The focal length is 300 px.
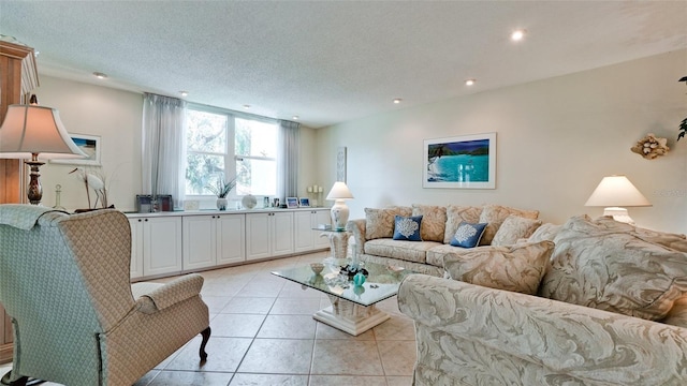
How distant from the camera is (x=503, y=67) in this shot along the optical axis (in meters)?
3.12

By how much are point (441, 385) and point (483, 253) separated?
1.90ft

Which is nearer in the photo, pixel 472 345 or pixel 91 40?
pixel 472 345

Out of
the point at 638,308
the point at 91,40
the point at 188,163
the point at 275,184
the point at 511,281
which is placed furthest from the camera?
the point at 275,184

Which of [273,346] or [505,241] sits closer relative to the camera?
[273,346]

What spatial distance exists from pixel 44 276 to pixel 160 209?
306 centimetres

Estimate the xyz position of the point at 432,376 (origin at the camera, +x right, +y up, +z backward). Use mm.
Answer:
(379, -787, -1266)

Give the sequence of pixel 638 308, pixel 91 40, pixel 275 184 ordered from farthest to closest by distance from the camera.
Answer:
pixel 275 184
pixel 91 40
pixel 638 308

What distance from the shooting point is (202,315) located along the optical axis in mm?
1909

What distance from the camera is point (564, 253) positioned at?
1.28 metres

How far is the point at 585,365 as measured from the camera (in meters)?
0.86

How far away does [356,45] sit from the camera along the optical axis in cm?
266

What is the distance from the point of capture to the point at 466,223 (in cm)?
355

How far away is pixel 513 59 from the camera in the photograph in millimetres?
2936

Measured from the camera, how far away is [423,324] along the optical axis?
1260mm

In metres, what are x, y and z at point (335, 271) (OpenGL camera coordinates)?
(-0.07, -0.72, -2.72)

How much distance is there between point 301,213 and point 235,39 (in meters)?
3.28

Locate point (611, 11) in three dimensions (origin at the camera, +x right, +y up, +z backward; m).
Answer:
(1.94, 1.32, -2.14)

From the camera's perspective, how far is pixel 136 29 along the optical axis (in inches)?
94.3

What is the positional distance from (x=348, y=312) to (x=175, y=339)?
4.13ft

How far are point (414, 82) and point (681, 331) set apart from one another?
327cm

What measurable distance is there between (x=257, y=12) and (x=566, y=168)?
11.6 feet

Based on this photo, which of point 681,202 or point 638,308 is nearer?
point 638,308
